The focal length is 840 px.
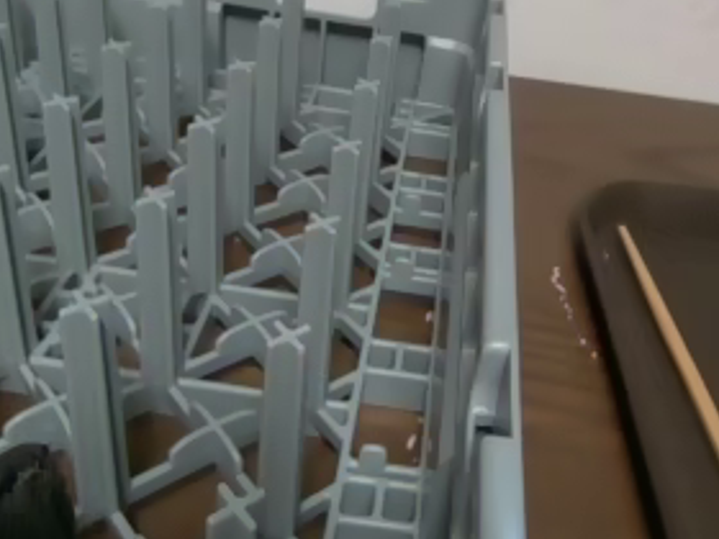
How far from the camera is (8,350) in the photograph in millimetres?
308

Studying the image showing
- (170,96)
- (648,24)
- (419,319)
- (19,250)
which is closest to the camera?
(19,250)

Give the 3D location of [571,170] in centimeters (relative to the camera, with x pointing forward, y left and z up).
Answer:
(49.0, -12.8, 5.9)

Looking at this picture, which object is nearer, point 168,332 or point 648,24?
point 168,332

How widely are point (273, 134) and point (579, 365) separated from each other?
198mm

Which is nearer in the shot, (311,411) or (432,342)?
(311,411)

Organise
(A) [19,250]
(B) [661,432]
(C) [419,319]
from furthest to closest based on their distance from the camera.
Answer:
1. (C) [419,319]
2. (B) [661,432]
3. (A) [19,250]

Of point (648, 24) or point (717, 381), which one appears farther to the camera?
point (648, 24)

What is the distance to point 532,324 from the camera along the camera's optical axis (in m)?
0.376

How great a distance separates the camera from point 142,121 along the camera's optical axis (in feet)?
1.513

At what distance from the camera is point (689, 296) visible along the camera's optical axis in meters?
0.397

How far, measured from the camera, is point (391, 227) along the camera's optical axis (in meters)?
0.399

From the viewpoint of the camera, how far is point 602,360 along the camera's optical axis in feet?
1.178

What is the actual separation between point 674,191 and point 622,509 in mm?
219

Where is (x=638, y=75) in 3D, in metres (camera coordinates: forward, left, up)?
(0.586, -0.205, 0.142)

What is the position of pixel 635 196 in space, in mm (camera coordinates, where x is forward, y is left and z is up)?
(454, -156, 41)

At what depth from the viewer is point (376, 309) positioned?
1.156ft

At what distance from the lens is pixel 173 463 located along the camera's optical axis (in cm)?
28.3

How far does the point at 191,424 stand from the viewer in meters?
0.301

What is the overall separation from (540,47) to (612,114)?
0.073 meters

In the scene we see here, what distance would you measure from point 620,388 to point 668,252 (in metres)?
0.112

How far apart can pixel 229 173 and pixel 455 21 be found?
173mm

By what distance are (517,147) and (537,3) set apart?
0.127m
